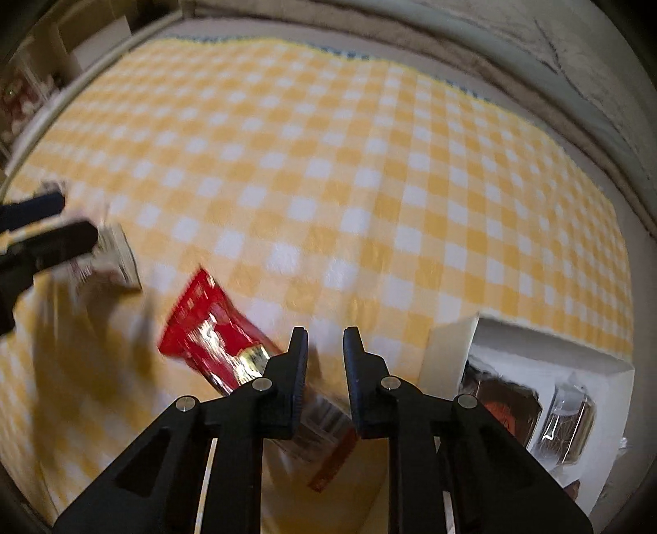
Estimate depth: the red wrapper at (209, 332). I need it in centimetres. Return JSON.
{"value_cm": 12.0}
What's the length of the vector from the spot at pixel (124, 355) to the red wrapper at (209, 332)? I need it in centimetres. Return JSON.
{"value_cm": 8.2}
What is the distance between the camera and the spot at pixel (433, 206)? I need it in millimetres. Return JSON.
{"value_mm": 176}
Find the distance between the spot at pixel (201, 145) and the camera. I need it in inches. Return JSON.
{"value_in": 7.1}
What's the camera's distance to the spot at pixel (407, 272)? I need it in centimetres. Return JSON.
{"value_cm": 15.9}
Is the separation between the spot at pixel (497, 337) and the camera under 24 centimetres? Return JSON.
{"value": true}
